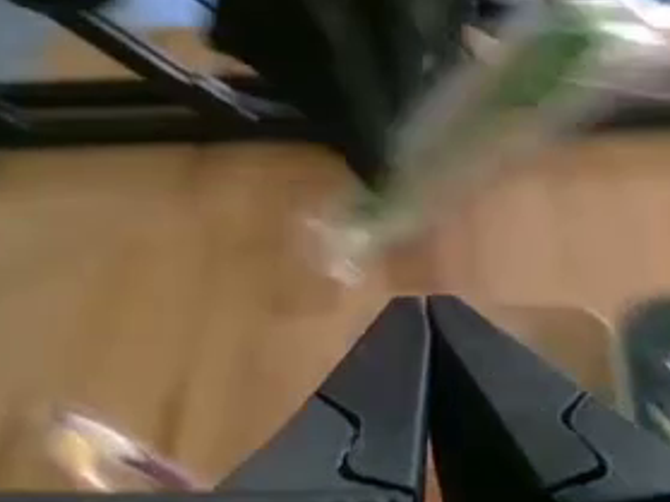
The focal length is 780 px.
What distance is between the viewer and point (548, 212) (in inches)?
22.48

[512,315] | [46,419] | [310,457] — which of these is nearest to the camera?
[310,457]

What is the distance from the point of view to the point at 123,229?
599 millimetres

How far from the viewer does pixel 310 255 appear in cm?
56.3

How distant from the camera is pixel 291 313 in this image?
53.1cm

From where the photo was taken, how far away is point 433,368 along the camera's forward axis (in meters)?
0.09

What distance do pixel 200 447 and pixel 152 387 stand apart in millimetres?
55

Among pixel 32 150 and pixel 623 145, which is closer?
pixel 623 145

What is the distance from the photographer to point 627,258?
534mm

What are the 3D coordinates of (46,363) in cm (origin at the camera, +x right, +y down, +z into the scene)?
(-18.7, 7.3, 52.0)

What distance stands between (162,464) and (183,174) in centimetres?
25.9

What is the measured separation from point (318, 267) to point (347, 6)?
37.0 centimetres

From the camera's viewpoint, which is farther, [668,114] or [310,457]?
[668,114]

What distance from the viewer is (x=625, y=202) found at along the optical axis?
1.868 ft

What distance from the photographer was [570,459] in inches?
2.48

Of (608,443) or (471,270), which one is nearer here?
(608,443)

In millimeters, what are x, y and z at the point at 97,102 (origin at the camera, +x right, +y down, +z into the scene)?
(-210, -133, 689)

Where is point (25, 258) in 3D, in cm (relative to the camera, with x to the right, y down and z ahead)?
(-22.9, 0.4, 58.6)

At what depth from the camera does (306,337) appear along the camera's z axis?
516mm

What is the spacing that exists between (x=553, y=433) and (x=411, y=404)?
0.042 feet

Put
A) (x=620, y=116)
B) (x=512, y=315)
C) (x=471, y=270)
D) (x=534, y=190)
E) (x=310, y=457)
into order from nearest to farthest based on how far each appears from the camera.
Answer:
1. (x=310, y=457)
2. (x=512, y=315)
3. (x=471, y=270)
4. (x=534, y=190)
5. (x=620, y=116)
